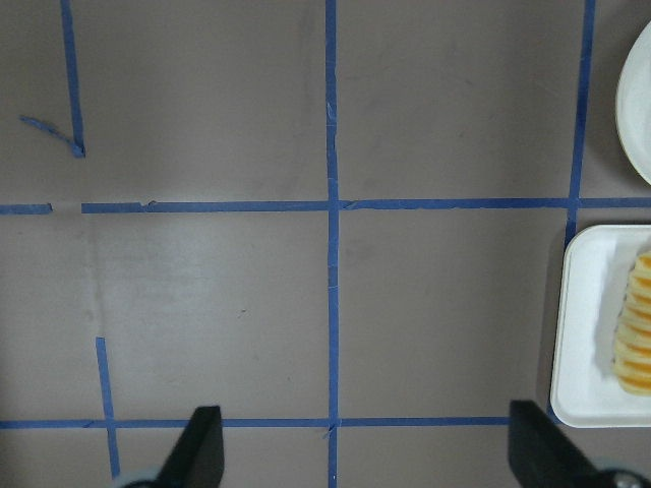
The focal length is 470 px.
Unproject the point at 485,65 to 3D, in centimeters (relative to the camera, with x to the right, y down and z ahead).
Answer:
(14.7, -16.6, 44.0)

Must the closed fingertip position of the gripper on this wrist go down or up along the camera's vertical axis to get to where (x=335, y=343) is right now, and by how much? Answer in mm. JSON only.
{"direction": "down", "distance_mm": 47}

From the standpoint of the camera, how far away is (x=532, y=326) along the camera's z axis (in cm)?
49.5

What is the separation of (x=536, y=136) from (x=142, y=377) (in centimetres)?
47.2

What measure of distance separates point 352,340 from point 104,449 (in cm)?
30.6

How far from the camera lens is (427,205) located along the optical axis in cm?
46.8

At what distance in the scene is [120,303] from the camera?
1.609ft

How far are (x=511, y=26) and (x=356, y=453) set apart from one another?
46.4 cm

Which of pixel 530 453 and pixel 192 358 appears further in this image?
pixel 192 358

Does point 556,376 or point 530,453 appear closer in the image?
point 530,453

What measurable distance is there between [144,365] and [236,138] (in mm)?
260

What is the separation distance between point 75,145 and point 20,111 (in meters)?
0.060

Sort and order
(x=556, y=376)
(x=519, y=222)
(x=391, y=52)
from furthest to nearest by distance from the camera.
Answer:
(x=556, y=376) → (x=519, y=222) → (x=391, y=52)

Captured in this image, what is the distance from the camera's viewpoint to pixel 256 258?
0.480 m

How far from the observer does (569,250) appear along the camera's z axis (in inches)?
18.55

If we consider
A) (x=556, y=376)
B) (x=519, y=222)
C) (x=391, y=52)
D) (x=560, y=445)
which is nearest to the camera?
(x=560, y=445)

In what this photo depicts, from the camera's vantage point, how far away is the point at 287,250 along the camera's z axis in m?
0.478

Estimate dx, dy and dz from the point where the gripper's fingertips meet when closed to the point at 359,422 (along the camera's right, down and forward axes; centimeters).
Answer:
(2.3, 13.8, 35.9)

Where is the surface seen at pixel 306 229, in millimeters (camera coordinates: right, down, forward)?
(-21, -15, 474)

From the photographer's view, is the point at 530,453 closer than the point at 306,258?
Yes

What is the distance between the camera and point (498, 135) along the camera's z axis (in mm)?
453

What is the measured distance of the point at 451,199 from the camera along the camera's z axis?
0.467 m

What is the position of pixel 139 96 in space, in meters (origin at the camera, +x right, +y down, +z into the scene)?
(-0.177, -0.140, 0.446)

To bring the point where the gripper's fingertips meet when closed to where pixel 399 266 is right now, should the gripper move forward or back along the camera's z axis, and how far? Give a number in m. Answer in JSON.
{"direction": "forward", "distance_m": 0.321}

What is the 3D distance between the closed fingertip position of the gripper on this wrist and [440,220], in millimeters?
337

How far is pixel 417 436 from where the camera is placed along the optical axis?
1.714 ft

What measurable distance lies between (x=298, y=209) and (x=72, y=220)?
0.226 meters
